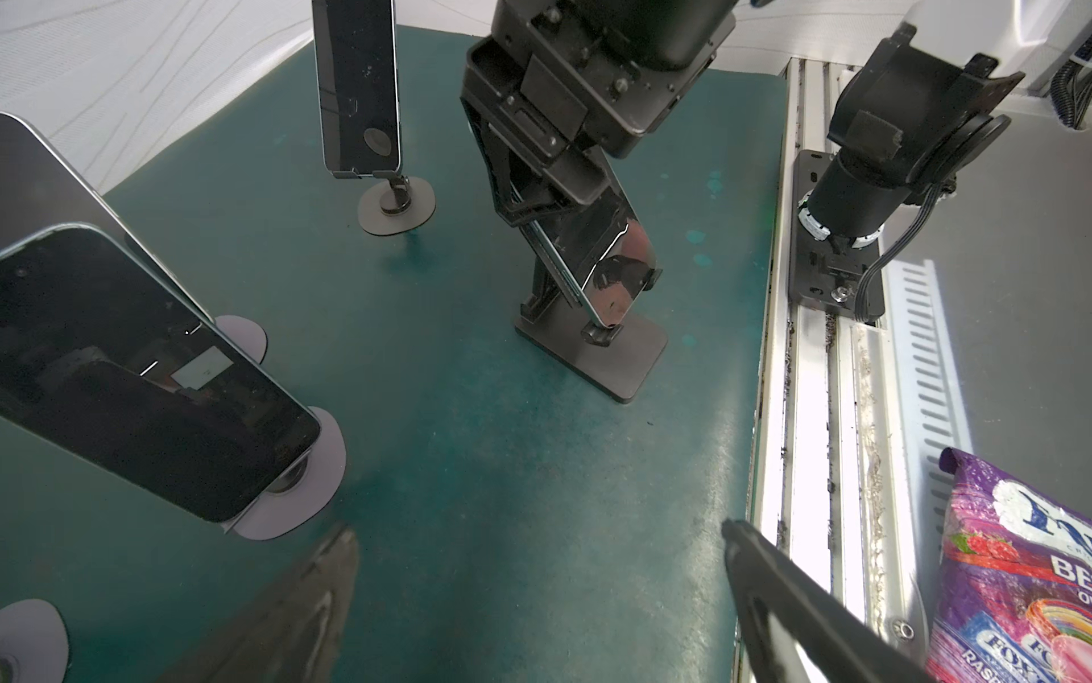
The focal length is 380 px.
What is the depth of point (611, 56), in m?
0.136
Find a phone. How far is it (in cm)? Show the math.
Position in the image: (354, 24)
Edges: (319, 90), (397, 86)
Span in the image = sqrt((397 - 319)**2 + (90 - 86)**2) = 78 px
Physical span ~ 6.9 cm
Distance = focal length * physical span / span in the image = 380 * 6.9 / 78 = 33.6 cm
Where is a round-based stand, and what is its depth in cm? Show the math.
Position in the image: (381, 223)
Edges: (357, 214), (435, 198)
Span in the image = sqrt((435 - 357)**2 + (214 - 198)**2) = 80 px
Physical span ~ 8.2 cm
Distance = focal length * physical span / span in the image = 380 * 8.2 / 80 = 38.9 cm
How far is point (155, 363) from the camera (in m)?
0.175
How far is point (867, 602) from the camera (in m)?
0.220
